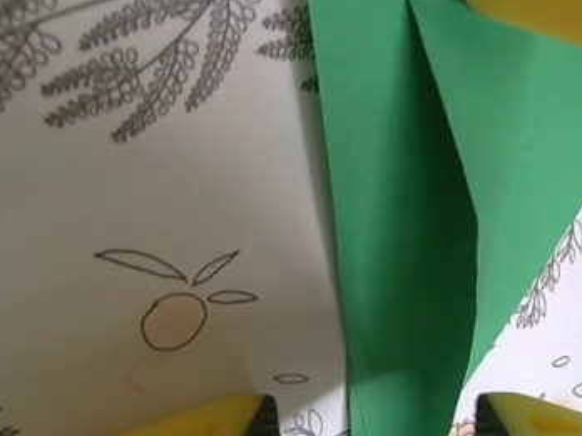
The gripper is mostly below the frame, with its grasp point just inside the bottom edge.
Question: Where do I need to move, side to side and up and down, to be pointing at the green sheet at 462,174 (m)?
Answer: 0.014 metres to the right, 0.027 metres up

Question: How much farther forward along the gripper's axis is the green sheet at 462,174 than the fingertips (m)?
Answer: around 0.026 metres

